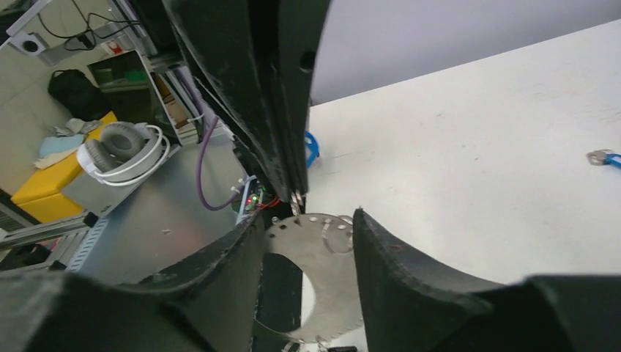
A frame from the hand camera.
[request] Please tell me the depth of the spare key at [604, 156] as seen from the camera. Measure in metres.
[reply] Along the camera's viewing axis, the spare key at [604, 156] is 0.404 metres out.
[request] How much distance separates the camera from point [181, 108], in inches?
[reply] From where the picture was taken, point [181, 108] is about 31.3 inches away.
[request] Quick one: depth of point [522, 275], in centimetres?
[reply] From the viewpoint of this photo, point [522, 275] is 33.8 centimetres away.
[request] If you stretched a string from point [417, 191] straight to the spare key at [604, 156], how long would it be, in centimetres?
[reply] The 3D distance between point [417, 191] and the spare key at [604, 156] comes to 23.5 centimetres.
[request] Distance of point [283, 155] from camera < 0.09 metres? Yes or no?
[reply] no
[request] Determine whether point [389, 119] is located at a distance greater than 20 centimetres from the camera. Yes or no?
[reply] yes
